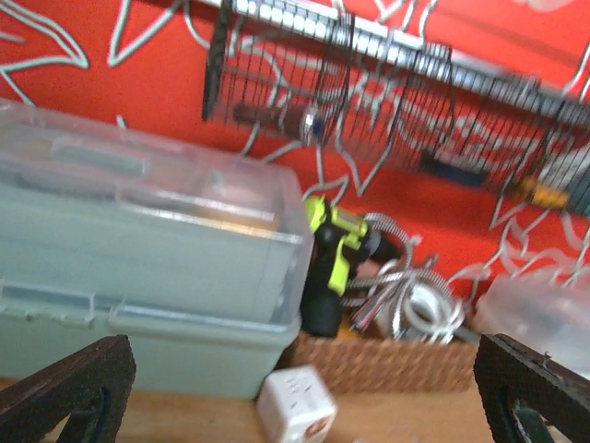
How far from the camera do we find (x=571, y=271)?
65.1cm

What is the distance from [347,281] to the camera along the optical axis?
0.46m

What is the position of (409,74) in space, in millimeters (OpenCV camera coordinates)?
(137, -191, 450)

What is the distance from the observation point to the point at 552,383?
6.6cm

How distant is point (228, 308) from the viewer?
1.062 ft

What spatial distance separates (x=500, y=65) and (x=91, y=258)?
0.54 metres

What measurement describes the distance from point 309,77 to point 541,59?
1.046 ft

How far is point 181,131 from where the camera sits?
479mm

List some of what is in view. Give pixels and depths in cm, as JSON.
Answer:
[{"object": "back wall", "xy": [167, 83], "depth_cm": 45.1}, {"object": "green box", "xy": [139, 278], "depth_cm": 30.0}]

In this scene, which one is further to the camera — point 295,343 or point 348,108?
point 348,108

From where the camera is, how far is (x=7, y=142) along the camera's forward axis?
0.30 meters

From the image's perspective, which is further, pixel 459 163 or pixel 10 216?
pixel 459 163

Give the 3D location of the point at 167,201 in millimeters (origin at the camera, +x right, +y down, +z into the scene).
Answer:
(-109, -20, 293)

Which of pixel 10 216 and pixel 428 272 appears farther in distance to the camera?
pixel 428 272

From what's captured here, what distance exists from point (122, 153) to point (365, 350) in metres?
0.32

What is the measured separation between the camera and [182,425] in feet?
1.14

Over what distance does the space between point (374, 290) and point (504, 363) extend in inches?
15.22

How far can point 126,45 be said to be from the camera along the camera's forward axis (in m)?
0.43
